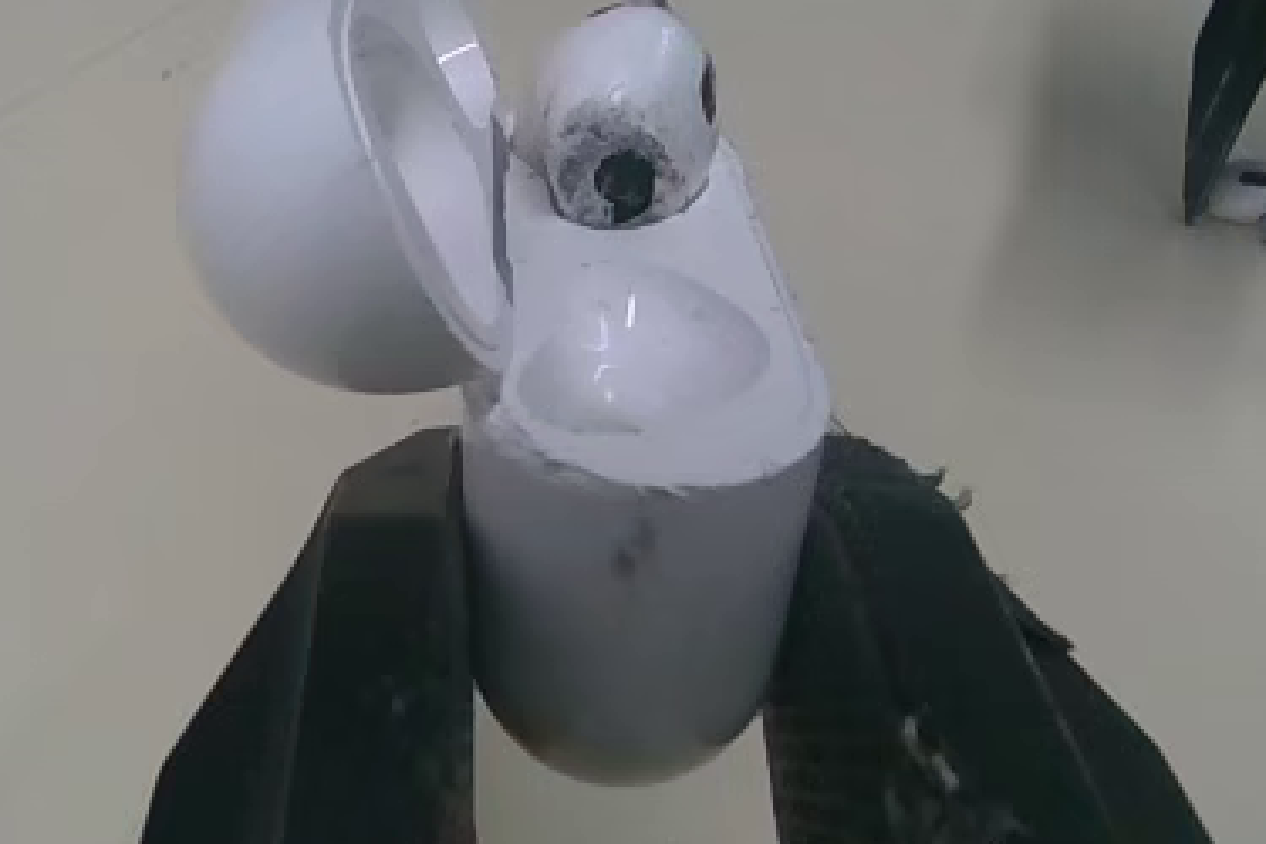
**Determine the bigger item in real life: the small white earbud or the lid.
[A] the lid
[B] the small white earbud**
A

**From the camera's view, to reach the lid, which way must the small white earbud travel horizontally?
[A] left
[B] right**
A

